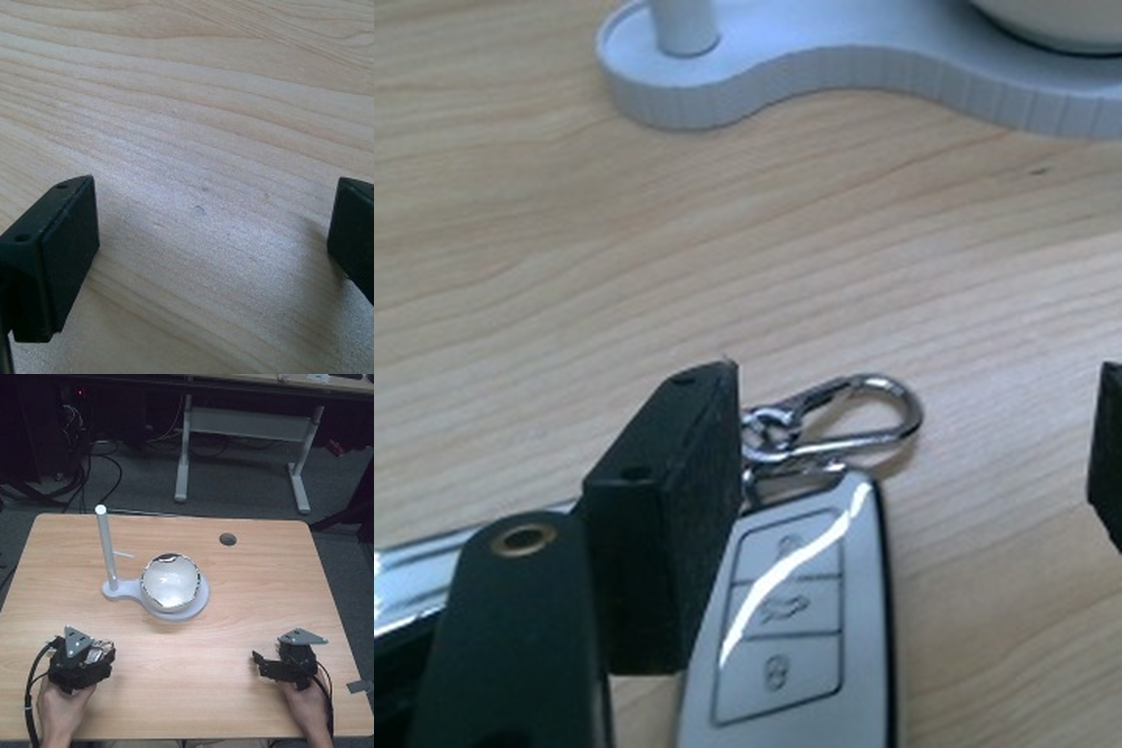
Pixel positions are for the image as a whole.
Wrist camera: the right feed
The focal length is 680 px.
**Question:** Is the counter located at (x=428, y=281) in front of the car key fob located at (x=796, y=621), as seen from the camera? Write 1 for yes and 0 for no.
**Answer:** 0

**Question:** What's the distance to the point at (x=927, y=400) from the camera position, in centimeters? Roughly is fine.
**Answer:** Roughly 16cm from the viewpoint.

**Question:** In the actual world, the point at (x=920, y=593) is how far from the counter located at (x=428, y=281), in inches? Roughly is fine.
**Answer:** roughly 6in

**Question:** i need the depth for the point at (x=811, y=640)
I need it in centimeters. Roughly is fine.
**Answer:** Maybe 12cm.

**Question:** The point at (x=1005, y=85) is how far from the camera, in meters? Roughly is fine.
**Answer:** It's roughly 0.20m from the lens.

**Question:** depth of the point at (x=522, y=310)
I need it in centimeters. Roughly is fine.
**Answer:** 19cm.

